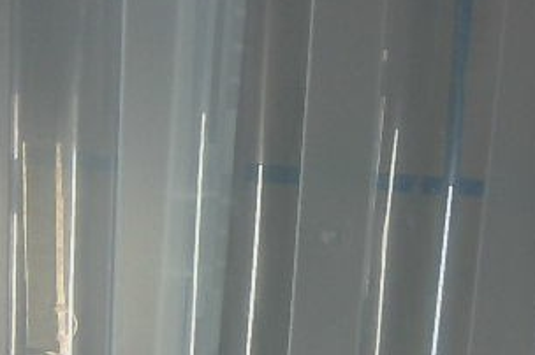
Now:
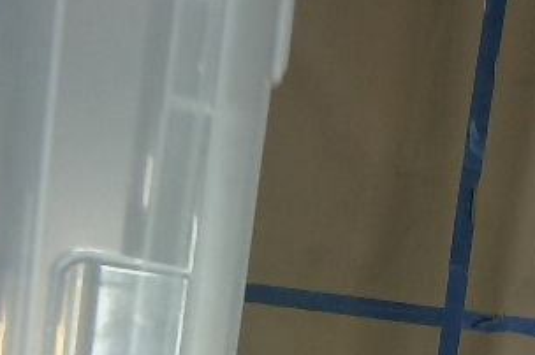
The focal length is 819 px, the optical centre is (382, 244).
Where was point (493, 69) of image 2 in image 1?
out of view
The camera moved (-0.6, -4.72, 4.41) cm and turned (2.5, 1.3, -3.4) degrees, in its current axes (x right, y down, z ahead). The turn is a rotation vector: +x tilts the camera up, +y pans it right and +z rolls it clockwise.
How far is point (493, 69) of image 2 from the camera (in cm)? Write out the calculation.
Match in image 1: out of view, so can't triangulate
Estimated depth: about 39.3 cm
